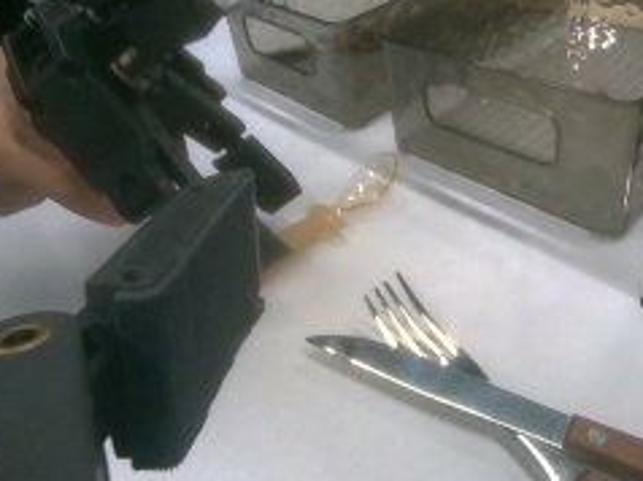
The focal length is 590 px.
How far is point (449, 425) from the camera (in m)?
0.215
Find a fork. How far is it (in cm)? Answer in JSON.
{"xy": [409, 331], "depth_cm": 25.3}
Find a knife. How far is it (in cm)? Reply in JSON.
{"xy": [630, 458], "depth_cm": 18.6}
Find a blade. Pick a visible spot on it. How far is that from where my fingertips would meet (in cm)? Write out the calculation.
Where the fingertips would meet: at (447, 210), depth ≈ 11.2 cm
Blade: at (447, 387), depth ≈ 21.9 cm
Forward = object depth - fingertip depth = 21.9 - 11.2 = 10.7 cm
Right of the fingertips ≈ 0.9 cm
Down from the fingertips ≈ 7.4 cm
Distance = √(forward² + right² + down²) = √(10.7² + 0.9² + 7.4²) = 13.0 cm
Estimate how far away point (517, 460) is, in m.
0.201
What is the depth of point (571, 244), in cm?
28.7
